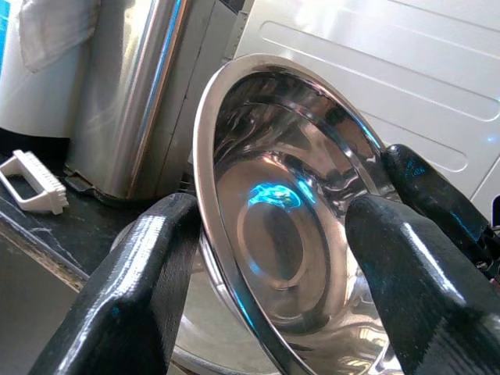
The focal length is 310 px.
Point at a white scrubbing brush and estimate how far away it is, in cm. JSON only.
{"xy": [25, 164], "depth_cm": 28.6}
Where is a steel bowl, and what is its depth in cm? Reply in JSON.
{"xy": [285, 152], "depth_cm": 17.7}
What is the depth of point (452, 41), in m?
0.455
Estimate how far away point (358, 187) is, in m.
0.184
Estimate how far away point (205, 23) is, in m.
0.307
